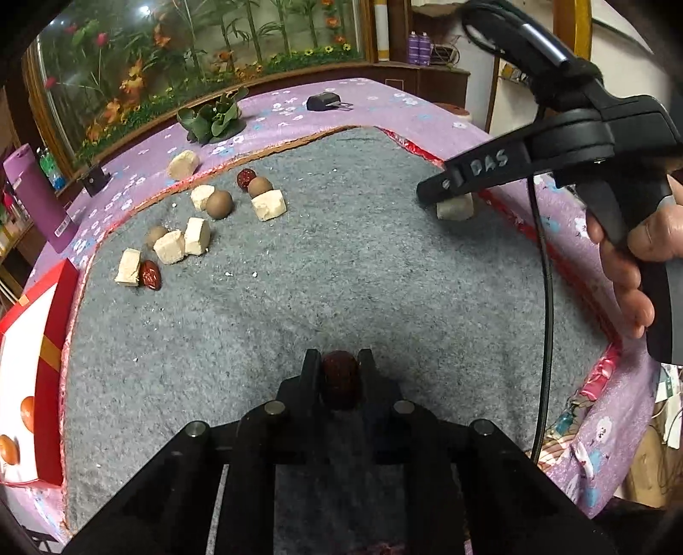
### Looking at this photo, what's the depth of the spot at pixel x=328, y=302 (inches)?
roughly 6.1 inches

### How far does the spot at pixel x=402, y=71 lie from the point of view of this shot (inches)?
roughly 41.3 inches

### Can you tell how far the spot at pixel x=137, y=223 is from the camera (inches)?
roughly 9.1 inches

